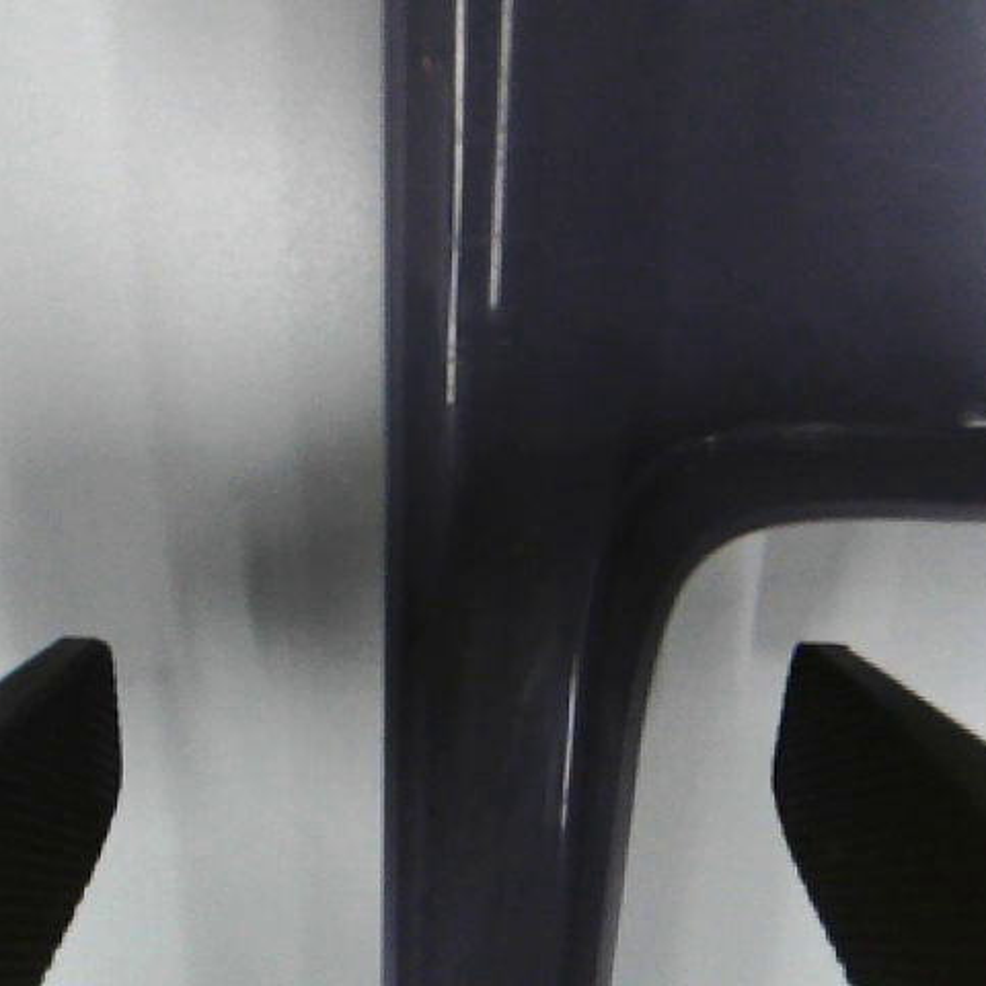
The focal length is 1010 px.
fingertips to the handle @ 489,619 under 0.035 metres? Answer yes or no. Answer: yes
